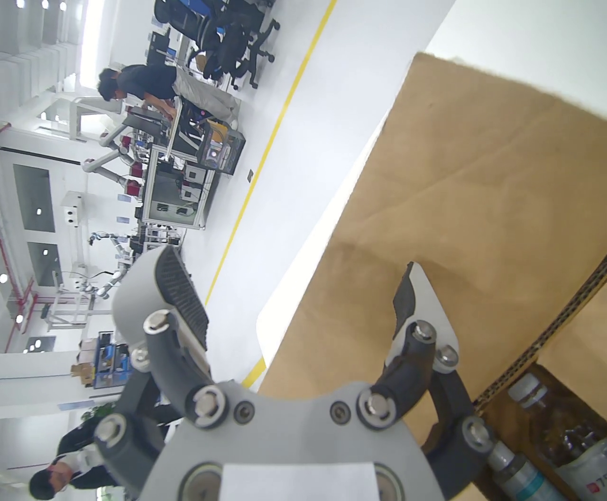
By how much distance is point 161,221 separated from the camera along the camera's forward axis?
331.0cm

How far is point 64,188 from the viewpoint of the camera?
401.7 cm

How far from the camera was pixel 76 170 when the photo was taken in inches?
157.90

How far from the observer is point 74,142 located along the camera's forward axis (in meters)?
3.88

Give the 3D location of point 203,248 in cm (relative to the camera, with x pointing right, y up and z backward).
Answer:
(-148.6, 6.6, -362.7)

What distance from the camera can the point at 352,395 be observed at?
6.0cm

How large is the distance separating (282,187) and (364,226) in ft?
6.00

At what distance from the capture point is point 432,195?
107 mm

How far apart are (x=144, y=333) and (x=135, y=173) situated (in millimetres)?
4150

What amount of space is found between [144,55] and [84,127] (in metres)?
1.74

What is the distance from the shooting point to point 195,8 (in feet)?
7.42

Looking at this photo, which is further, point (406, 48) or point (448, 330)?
point (406, 48)

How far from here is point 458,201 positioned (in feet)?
0.34

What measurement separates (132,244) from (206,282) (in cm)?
250.7

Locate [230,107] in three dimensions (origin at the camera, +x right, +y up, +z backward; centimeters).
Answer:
(-79.5, 176.1, -269.1)

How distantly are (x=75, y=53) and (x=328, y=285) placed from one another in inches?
233.21

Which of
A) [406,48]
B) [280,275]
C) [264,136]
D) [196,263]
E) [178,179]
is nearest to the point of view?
[406,48]

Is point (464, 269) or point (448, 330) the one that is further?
point (464, 269)

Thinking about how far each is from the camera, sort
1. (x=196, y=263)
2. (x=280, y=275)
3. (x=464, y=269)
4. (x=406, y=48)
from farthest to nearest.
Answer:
(x=196, y=263) > (x=280, y=275) > (x=406, y=48) > (x=464, y=269)

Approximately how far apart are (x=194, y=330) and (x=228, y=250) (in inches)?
107.29

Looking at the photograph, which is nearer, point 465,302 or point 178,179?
point 465,302

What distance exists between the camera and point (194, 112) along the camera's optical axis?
8.613 feet

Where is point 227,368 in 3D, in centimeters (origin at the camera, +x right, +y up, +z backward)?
(-73.4, -126.0, -241.7)
